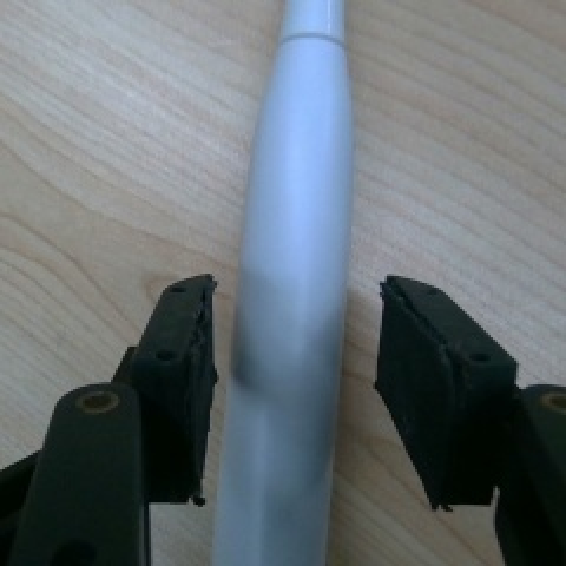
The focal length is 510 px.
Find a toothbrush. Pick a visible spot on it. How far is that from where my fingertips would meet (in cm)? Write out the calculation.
Where the fingertips would meet: pixel (294, 312), depth: about 11.2 cm
Toothbrush: pixel (274, 491), depth: about 8.8 cm
Ahead = object depth - fingertip depth = 8.8 - 11.2 = -2.4 cm
Right of the fingertips: about -0.5 cm
Down from the fingertips: about 2.9 cm
Total distance = sqrt(ahead^2 + right^2 + down^2) = sqrt((-2.4)^2 + (-0.5)^2 + 2.9^2) = 3.8 cm
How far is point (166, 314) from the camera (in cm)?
8.3
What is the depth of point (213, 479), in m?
0.127
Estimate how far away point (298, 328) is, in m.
0.106
